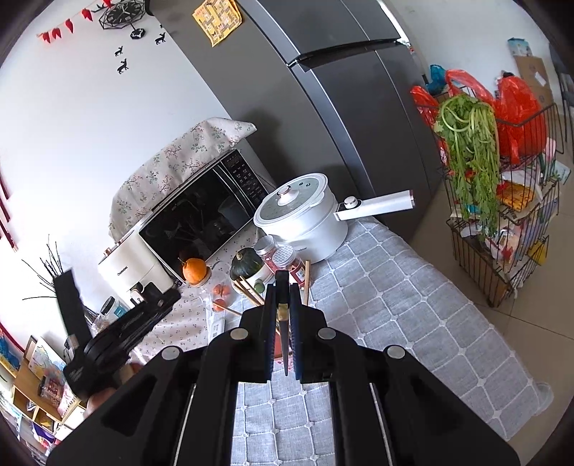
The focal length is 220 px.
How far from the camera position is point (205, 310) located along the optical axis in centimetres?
80.3

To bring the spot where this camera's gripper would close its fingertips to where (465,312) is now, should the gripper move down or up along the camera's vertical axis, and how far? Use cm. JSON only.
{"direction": "down", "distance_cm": 9.5}

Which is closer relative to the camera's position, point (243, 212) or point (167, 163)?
point (167, 163)

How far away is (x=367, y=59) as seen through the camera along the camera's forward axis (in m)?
0.545

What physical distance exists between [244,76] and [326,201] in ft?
1.843

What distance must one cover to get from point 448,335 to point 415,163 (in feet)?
2.430

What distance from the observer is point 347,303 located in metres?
0.456

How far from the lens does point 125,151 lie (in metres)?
0.755

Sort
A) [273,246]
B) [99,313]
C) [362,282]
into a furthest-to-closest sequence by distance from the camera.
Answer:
[99,313]
[273,246]
[362,282]

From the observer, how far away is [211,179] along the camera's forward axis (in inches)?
27.22

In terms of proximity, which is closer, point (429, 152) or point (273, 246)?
point (273, 246)

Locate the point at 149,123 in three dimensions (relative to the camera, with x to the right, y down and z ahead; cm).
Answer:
(-61.2, -52.3, 77.9)

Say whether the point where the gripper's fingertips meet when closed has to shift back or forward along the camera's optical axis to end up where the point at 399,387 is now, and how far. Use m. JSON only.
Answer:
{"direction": "back", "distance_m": 0.081}

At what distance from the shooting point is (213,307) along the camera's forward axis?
69.1 centimetres

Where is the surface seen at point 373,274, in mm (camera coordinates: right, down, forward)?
(206, 85, 471)

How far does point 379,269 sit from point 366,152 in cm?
35.3

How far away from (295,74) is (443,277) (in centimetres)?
62.8

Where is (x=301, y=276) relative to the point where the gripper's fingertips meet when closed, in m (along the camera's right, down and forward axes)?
(0.044, 0.061, 0.405)

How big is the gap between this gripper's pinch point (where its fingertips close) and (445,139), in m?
0.341

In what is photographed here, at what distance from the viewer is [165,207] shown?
630mm

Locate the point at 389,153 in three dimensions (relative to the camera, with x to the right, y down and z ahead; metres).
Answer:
(0.362, -0.286, 0.655)

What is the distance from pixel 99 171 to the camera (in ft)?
2.327

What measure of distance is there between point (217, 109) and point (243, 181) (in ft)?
1.621

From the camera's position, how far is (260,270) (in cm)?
60.1

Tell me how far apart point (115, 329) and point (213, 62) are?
97.6cm

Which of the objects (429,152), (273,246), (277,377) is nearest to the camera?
(277,377)

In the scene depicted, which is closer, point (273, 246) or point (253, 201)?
point (273, 246)
